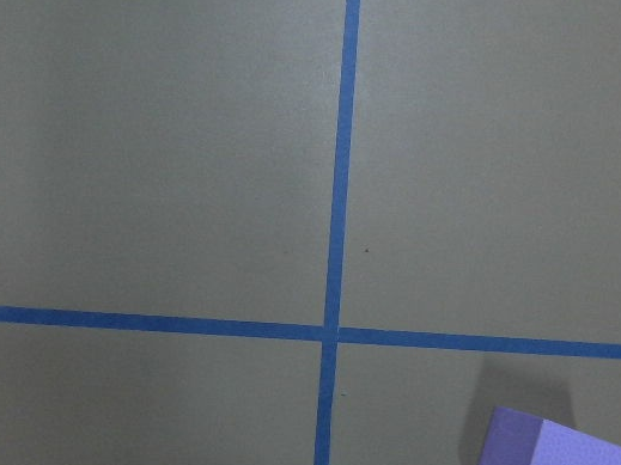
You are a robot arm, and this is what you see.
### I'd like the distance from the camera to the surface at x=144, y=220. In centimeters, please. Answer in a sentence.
The distance between the lens and the surface at x=144, y=220 is 36 cm.

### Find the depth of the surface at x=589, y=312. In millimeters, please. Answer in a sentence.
The surface at x=589, y=312 lies at roughly 385 mm from the camera.

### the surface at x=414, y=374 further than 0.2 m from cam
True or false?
True.

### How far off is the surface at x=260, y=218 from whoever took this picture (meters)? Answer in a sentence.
The distance from the camera to the surface at x=260, y=218 is 0.37 m.

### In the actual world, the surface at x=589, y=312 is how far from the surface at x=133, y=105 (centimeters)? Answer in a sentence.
The estimated distance from the surface at x=133, y=105 to the surface at x=589, y=312 is 34 cm.

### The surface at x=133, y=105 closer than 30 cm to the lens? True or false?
False.

